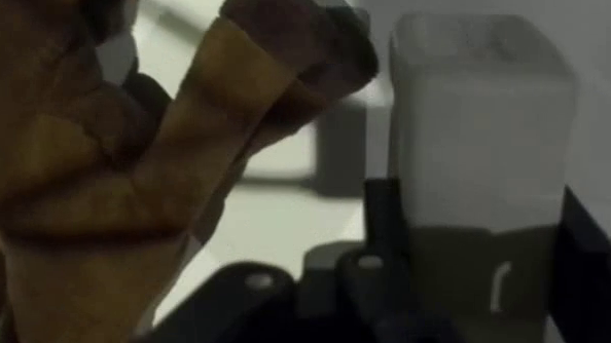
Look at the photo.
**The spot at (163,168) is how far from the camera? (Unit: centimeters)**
Roughly 21.5 centimeters

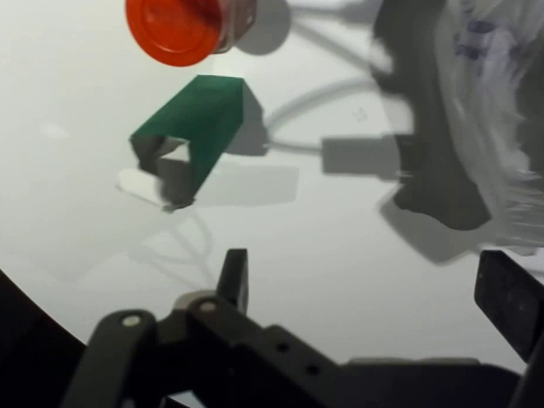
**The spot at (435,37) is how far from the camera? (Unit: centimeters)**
Roughly 27.0 centimeters

